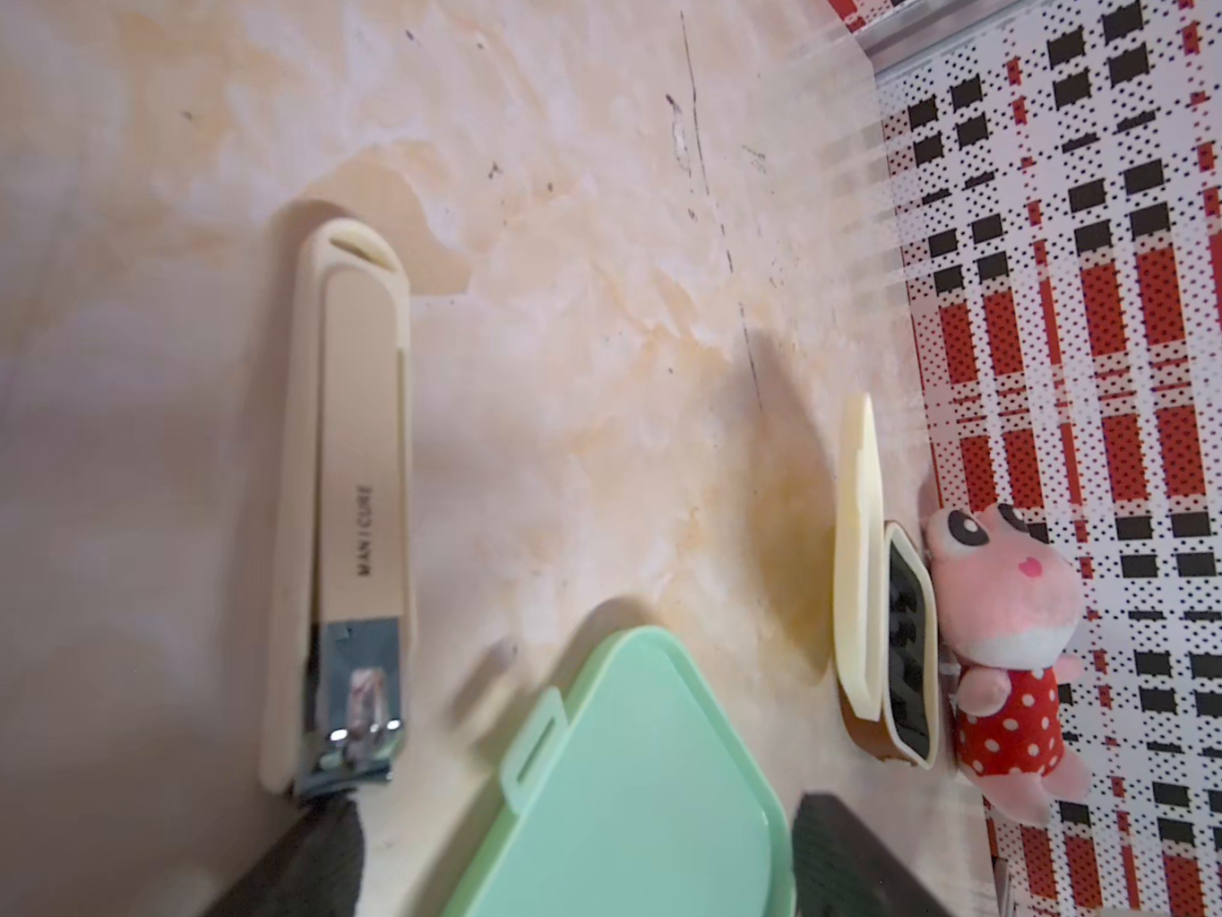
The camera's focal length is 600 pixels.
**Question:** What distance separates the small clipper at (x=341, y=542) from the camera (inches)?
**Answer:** Maybe 3.7 inches.

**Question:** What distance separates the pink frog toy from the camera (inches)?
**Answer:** Maybe 15.9 inches.

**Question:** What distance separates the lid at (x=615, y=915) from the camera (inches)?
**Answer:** Maybe 5.7 inches.

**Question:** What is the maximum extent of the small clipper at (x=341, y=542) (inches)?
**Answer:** Around 3.6 inches, longest side.

